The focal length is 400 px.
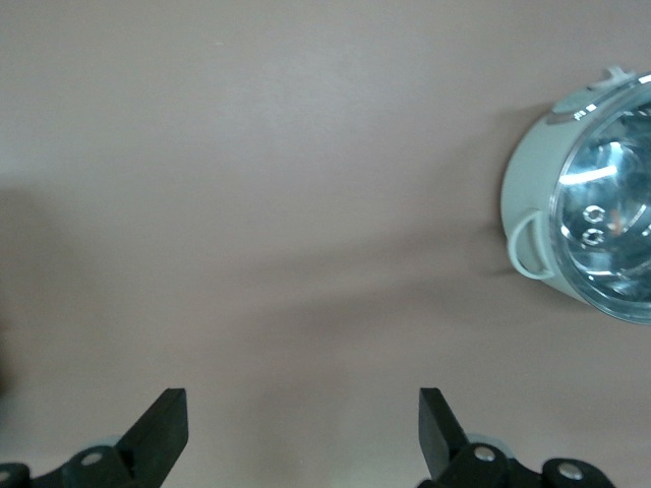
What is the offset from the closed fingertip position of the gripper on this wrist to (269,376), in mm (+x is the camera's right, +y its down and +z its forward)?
(-75, 121, 399)

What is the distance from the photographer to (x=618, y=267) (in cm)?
41.7

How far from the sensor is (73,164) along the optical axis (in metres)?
0.500

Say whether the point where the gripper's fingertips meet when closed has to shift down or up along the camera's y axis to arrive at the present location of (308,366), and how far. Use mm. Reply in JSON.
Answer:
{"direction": "down", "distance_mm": 105}

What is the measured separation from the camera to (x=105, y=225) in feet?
1.697

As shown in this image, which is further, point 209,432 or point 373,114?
point 209,432

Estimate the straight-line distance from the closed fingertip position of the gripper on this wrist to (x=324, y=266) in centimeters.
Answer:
36.3

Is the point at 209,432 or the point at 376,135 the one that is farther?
the point at 209,432

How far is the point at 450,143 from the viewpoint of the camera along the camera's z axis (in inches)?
19.27

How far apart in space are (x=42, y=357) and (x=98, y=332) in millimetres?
95

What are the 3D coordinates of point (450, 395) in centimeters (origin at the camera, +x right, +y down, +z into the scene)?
(17.5, 21.3, 56.6)

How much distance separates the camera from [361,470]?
597 millimetres

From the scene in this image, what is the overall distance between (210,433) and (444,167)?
0.506 meters

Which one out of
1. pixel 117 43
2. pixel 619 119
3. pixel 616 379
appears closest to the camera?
pixel 619 119

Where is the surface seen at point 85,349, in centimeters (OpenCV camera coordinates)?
(-34.6, 14.4, 55.8)

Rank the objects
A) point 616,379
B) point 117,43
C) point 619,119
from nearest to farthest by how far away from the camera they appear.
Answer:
1. point 619,119
2. point 117,43
3. point 616,379

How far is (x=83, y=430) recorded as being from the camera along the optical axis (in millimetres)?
587

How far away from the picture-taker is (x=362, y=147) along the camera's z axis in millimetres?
491

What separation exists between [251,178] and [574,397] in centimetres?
54.9

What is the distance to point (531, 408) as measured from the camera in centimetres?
57.0

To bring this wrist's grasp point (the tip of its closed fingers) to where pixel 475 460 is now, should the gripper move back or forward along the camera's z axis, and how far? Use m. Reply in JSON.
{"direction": "back", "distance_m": 0.063}

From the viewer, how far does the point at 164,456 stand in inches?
5.18

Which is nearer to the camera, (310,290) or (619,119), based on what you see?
(619,119)

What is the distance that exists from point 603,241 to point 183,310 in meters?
0.516

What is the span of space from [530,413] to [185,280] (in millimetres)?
529

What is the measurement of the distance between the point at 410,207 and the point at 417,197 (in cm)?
1.6

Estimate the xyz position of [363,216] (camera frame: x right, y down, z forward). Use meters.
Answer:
(0.045, -0.042, 0.510)
